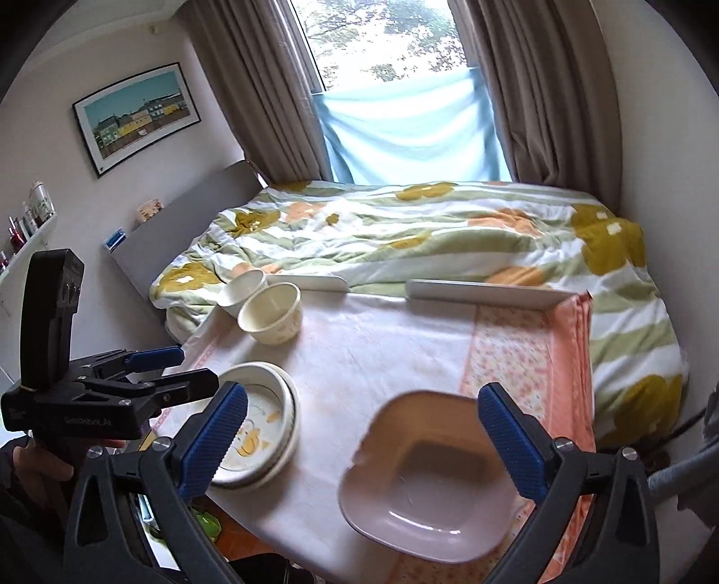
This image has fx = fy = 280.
How much greater is the camera distance to the pink square bowl @ (427, 485) than to point (218, 440), in centimeters? Roughly is fine. Just the number.

14

What's the length of the vector from point (257, 278) to the pink square bowl @ (427, 485), in centimeters? Roughly is fine. Just the number.

49

Point (206, 106) and point (244, 334): which of them is farther from the lens?

point (206, 106)

From where the camera stands, is point (309, 533) or point (257, 278) closer?

point (309, 533)

How far is point (206, 106) from point (255, 454), in centimeters? Roughly is fine. Just the number.

191

What's the z-distance of point (362, 138) from the camera, in centimeters? Roughly is fine. Just the number.

142

What is the depth value of point (255, 454), in centimeters? Roughly is fine. Just the number.

28

